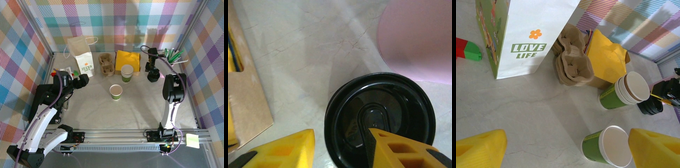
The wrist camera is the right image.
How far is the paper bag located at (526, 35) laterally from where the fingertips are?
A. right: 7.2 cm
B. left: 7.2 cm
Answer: B.
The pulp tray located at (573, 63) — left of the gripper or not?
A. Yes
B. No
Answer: B.
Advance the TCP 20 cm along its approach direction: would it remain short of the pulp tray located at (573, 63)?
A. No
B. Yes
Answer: B.
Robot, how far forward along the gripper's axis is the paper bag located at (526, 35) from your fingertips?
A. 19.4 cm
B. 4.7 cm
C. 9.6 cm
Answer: A.
